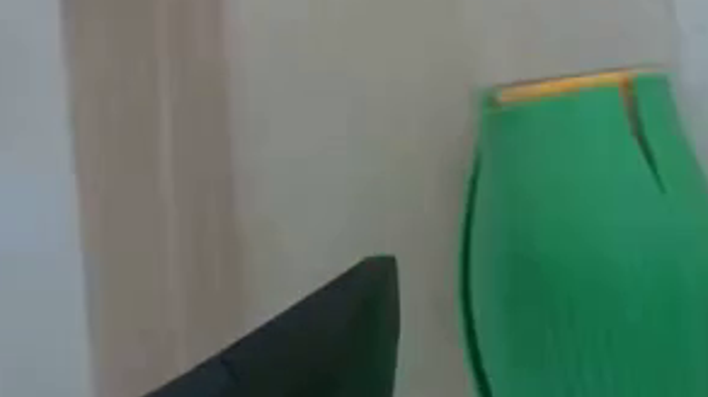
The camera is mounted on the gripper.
Query: Of the spot at pixel (x=585, y=202) and the spot at pixel (x=343, y=323), which has the smaller depth? Answer in a sentence.
Result: The nearer one is the spot at pixel (x=343, y=323).
Query: Depth reading at the spot at pixel (x=156, y=124)? No need to be exact. Tell me briefly.
Result: Somewhere near 0.18 m.
Query: depth from camera for the spot at pixel (x=321, y=127)
No need to be exact. Answer in a sentence.
Result: The spot at pixel (x=321, y=127) sits about 0.17 m away.
Query: Can you estimate how far the spot at pixel (x=156, y=124) is from the spot at pixel (x=585, y=202)? No need to be exact. Tell me briefly.
Result: Around 0.10 m, point to point.
Query: Find the distance between the spot at pixel (x=299, y=90) and the spot at pixel (x=343, y=323). No need to be exact. Tell me briefly.
Result: About 0.10 m, straight-line.
